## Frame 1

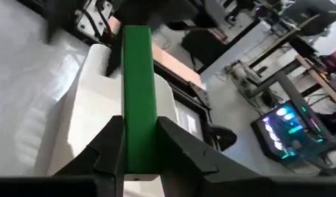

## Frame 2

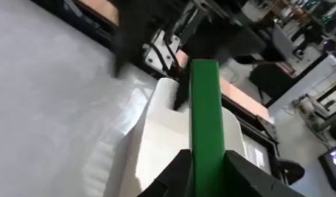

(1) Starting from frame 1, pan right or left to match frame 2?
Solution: Left.
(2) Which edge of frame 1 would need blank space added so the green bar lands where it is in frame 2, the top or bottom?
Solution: Top.
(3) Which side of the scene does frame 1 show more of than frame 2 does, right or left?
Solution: Right.
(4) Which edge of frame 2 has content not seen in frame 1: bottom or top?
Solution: Top.
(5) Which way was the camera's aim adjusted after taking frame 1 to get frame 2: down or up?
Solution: Up.
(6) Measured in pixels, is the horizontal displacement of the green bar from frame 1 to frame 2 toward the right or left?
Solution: Right.
